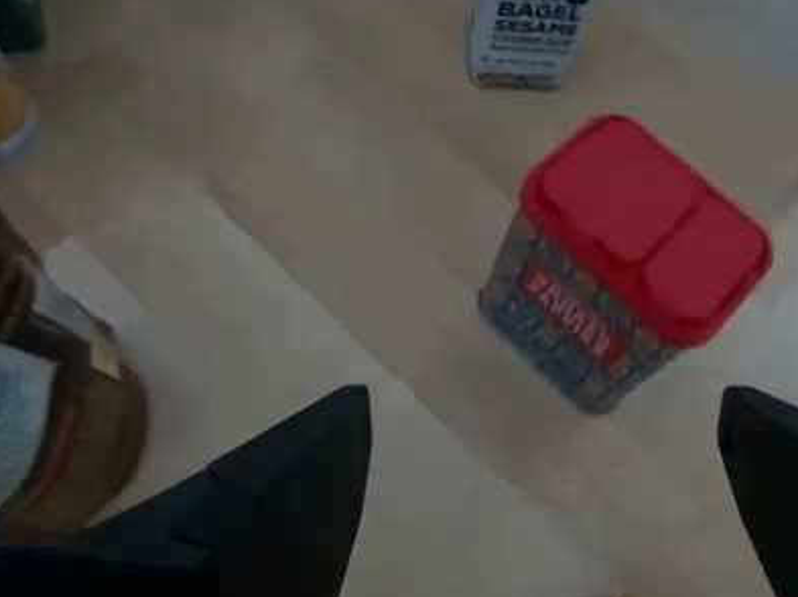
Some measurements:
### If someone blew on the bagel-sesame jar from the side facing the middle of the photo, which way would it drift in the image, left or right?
right

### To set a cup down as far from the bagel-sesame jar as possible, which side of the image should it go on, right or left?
left

